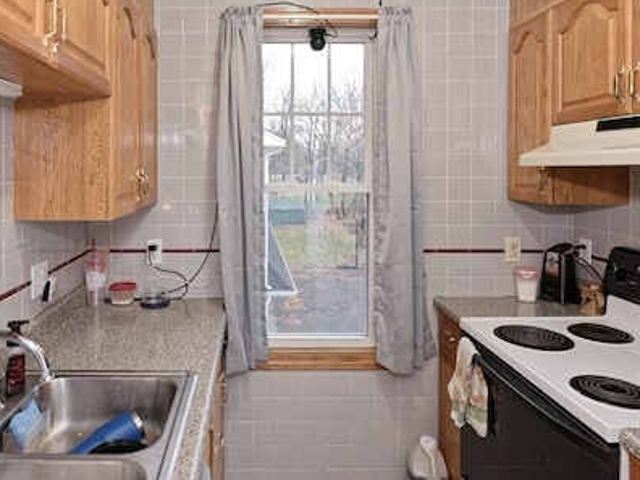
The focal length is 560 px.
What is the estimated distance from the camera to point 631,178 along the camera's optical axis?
2.36 meters

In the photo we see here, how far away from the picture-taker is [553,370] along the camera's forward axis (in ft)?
5.63

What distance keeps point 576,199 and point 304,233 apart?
1.16 meters

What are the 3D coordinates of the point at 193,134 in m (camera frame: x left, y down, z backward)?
(0.58, -0.48, -2.51)

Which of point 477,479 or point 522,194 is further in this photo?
point 522,194

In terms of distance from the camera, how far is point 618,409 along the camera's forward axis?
1.45 m

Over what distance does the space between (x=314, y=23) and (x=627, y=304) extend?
1722mm

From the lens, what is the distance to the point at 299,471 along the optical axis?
2.61 meters

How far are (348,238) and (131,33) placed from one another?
4.34ft

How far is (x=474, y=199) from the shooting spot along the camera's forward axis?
2648 mm

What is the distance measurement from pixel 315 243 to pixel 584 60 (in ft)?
4.33

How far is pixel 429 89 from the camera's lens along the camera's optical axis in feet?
8.48

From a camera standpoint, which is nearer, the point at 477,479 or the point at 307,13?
the point at 477,479

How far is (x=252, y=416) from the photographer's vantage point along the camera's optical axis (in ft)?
8.48

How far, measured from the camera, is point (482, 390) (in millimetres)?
2034

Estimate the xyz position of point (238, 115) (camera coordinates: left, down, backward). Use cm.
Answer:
(35, -54, -237)

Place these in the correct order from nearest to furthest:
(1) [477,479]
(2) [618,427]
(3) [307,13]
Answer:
(2) [618,427] → (1) [477,479] → (3) [307,13]

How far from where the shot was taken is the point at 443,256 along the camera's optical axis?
265 cm

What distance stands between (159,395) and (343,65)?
1738 millimetres

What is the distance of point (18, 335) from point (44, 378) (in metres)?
0.11

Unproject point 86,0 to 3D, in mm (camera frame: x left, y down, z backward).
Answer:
(624, -639, -1431)

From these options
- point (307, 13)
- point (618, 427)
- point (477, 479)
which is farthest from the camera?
point (307, 13)

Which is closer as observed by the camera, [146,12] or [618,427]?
[618,427]
